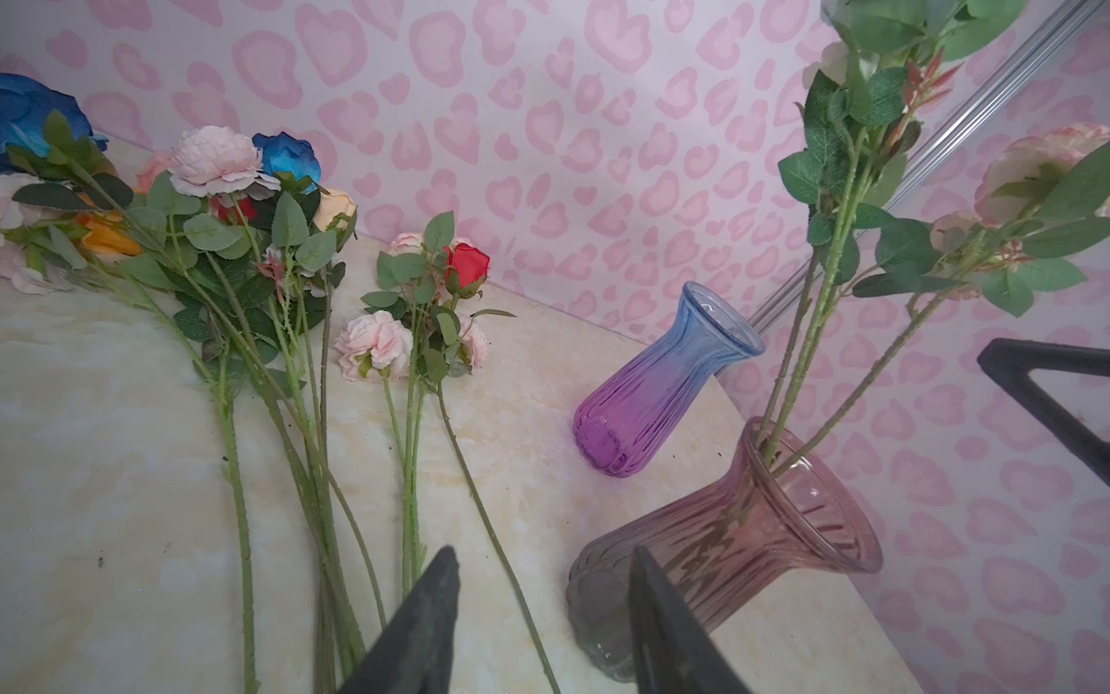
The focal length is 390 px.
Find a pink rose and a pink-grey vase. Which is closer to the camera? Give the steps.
Pink rose: pixel (376, 336), depth: about 36.9 cm
Pink-grey vase: pixel (761, 524), depth: about 22.6 cm
Comparison: 22.6 < 36.9
Closer to the camera: pink-grey vase
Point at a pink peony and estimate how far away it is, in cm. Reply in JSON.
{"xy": [214, 157], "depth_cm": 31.8}
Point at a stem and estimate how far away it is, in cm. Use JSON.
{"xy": [476, 497], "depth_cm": 36.0}
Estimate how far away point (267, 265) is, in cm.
33.6
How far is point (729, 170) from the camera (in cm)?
65.5
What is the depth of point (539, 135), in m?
0.558
